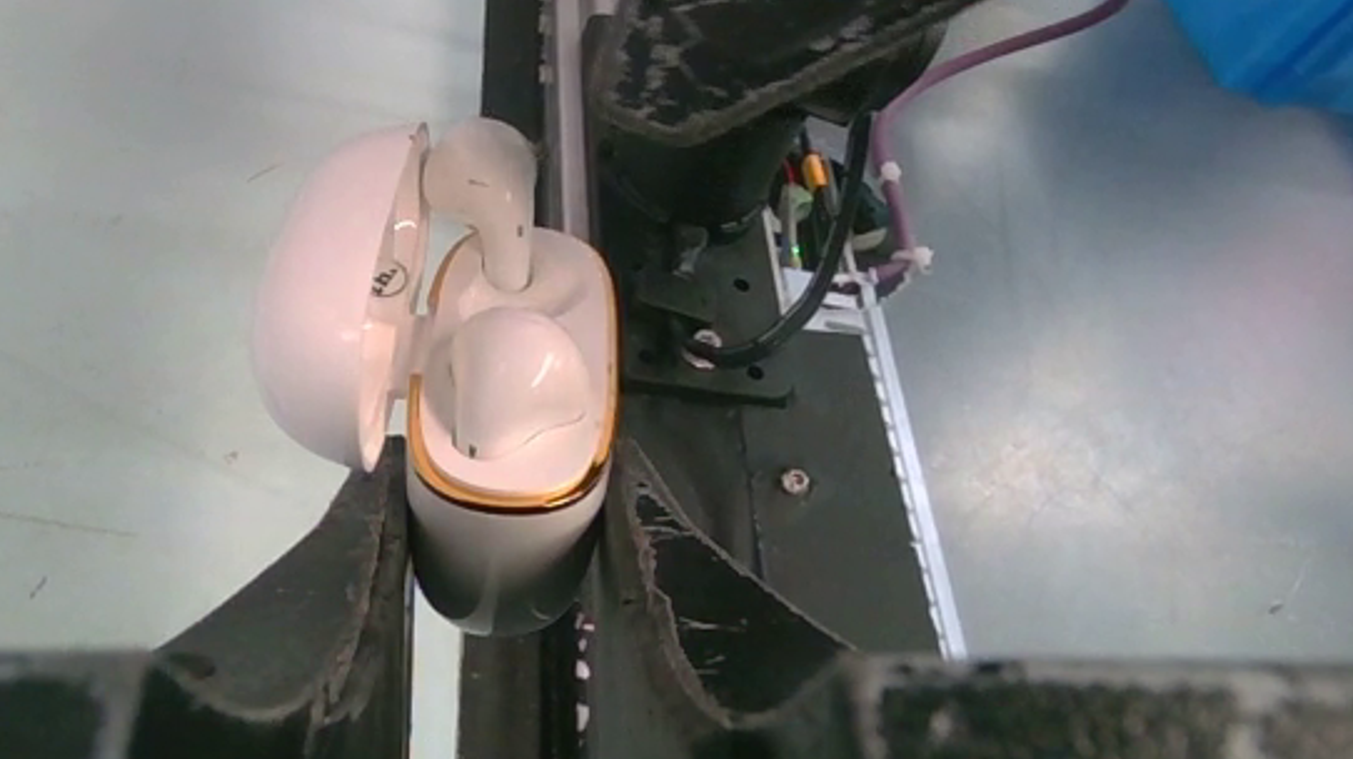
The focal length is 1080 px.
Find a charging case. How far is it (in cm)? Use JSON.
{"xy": [495, 363], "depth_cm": 11.0}
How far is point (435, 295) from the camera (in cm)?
12.1
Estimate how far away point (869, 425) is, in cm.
38.0
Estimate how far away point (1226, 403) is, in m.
0.441
